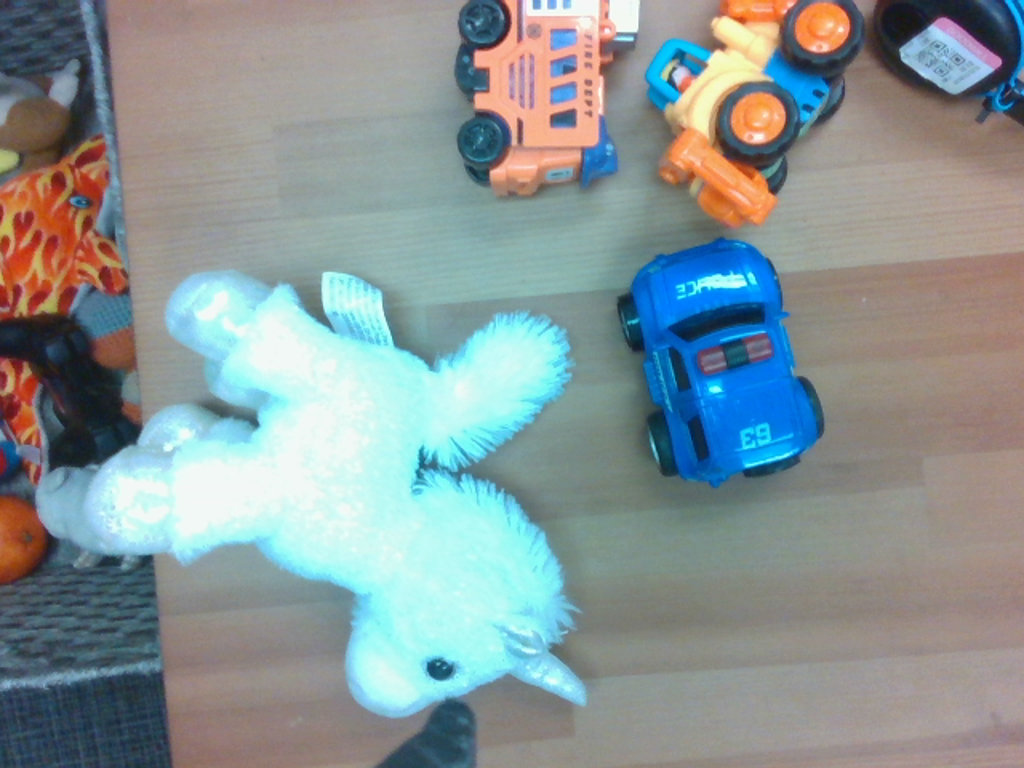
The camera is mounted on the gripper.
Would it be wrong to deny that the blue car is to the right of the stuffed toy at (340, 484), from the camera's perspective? Yes
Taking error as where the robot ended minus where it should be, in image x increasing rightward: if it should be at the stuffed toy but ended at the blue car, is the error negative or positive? Positive
